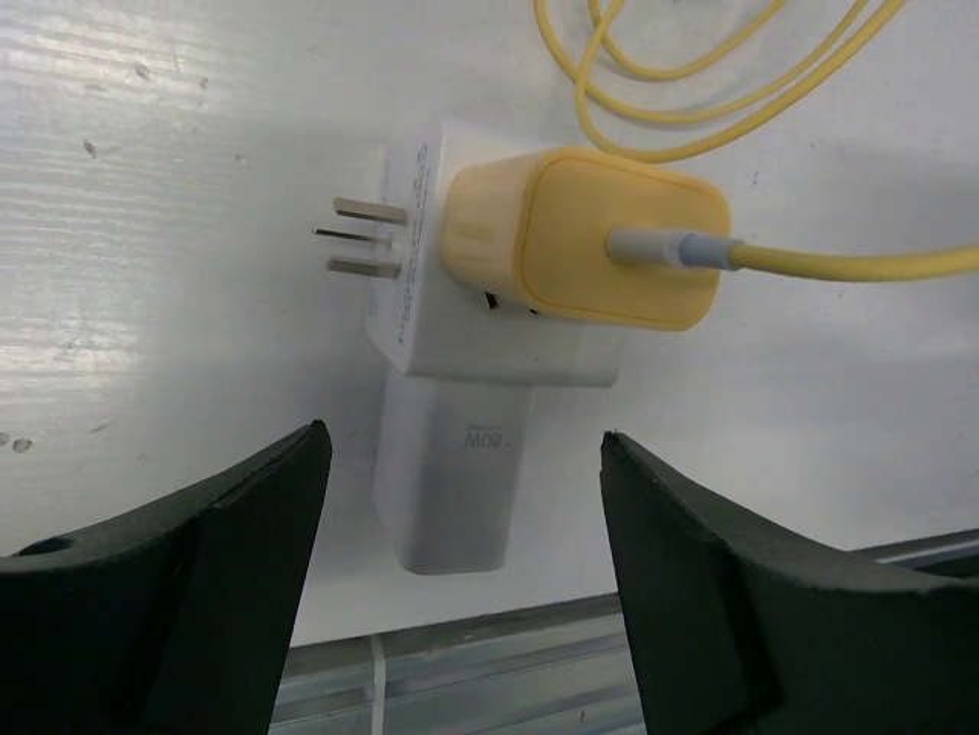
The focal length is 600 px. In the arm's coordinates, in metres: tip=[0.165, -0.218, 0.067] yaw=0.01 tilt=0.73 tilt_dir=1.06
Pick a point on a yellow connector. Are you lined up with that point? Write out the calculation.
Yellow connector: pixel (528, 221)
Spot straight below the gripper: (454, 434)
Offset right in the image ≈ -0.003 m
Offset up in the image ≈ 0.055 m
Image right, in the arm's axes = (cos(yaw), sin(yaw)) = (cos(0.01), sin(0.01)) = (1.000, 0.010)
Image up, in the arm's axes = (-sin(yaw), cos(yaw)) = (-0.010, 1.000)
Move = offset right · image right + offset up · image up = -0.003 · (1.000, 0.010) + 0.055 · (-0.010, 1.000) = (-0.004, 0.055) m
Goal = tip + move = (0.165, -0.218) + (-0.004, 0.055) = (0.161, -0.163) m
Distance to move = √((-0.004)² + 0.055²) = 0.055 m
Lined up (within 0.02 m)? 0.055 ≥ 0.02, so no
